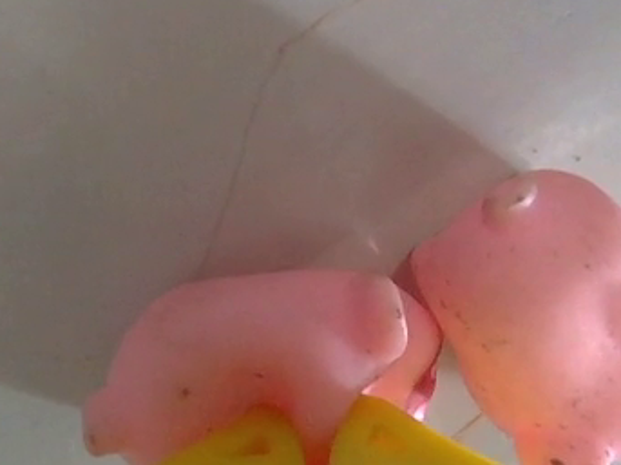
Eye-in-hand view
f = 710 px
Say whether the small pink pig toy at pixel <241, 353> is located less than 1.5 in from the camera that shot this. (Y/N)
N
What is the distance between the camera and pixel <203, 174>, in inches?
3.8 in
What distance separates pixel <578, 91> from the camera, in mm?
104 mm
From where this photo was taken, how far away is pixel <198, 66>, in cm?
9.3 cm
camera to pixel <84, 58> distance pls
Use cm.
9.0 cm
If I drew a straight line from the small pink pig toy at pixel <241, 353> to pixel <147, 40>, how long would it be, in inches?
1.6 in
